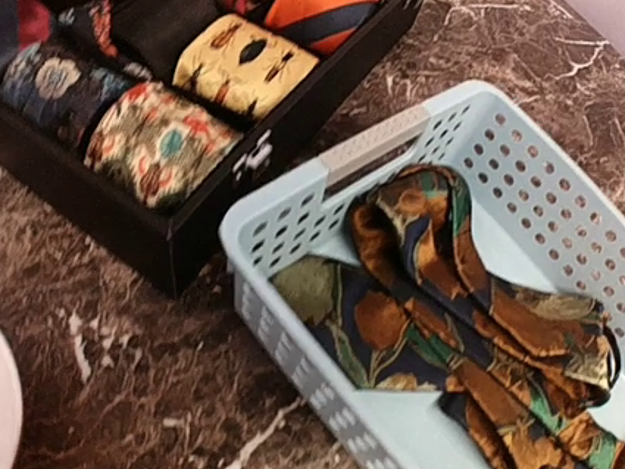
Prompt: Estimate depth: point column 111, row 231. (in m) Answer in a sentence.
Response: From where the picture was taken, point column 111, row 231 is about 0.255 meters away.

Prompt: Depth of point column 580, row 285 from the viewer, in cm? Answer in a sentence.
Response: From the viewpoint of this photo, point column 580, row 285 is 31.6 centimeters away.

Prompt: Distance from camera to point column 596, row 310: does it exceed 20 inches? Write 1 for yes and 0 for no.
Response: 0

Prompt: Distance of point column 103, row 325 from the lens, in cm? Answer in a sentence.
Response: Point column 103, row 325 is at a depth of 26.4 centimeters.

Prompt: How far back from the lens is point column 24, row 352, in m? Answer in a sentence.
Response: Looking through the camera, point column 24, row 352 is about 0.245 meters away.

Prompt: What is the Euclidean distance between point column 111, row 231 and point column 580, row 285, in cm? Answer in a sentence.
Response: Taking depth into account, point column 111, row 231 and point column 580, row 285 are 30.2 centimeters apart.

